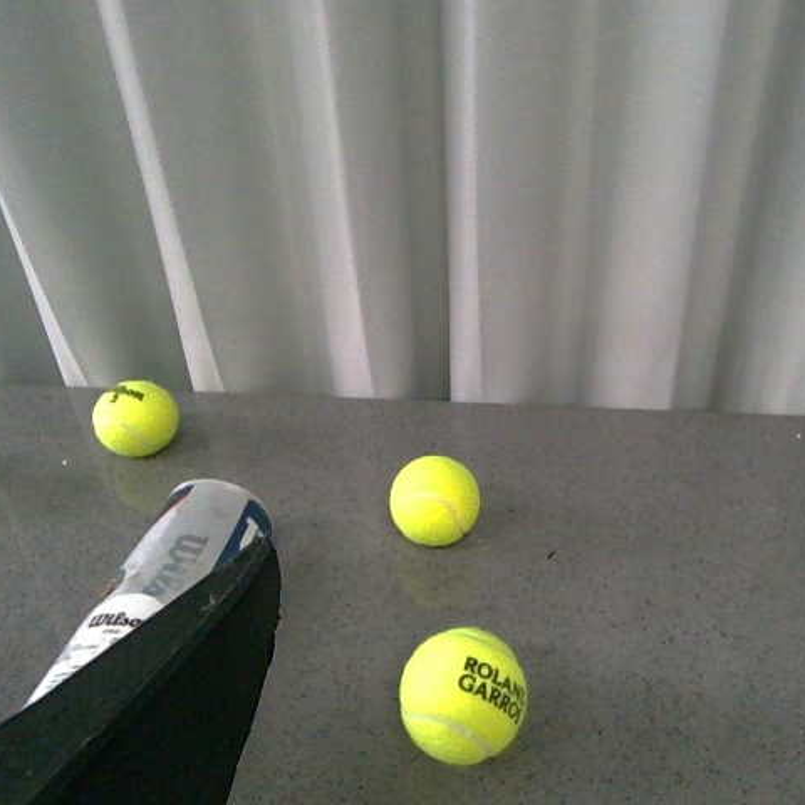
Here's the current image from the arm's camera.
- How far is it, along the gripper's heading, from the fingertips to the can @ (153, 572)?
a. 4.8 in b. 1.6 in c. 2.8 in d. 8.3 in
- d
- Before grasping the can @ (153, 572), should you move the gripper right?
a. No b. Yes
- a
